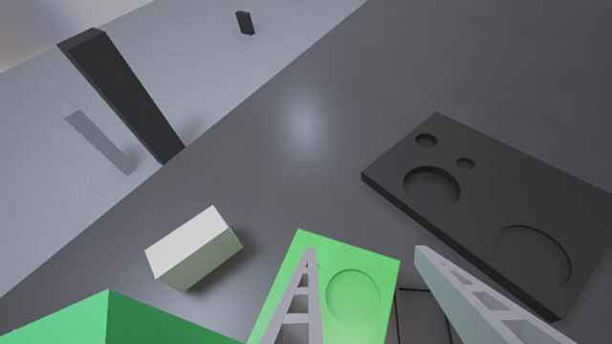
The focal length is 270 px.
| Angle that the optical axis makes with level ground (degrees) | 51° |
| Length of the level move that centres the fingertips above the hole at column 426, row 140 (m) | 0.21 metres |
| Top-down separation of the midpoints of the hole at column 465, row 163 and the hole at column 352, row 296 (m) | 0.19 metres |
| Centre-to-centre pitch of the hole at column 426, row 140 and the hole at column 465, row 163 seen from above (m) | 0.05 metres |
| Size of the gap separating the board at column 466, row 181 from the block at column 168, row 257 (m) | 0.15 metres |
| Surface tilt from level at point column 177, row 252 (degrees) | 0° |
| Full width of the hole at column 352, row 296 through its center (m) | 0.04 metres |
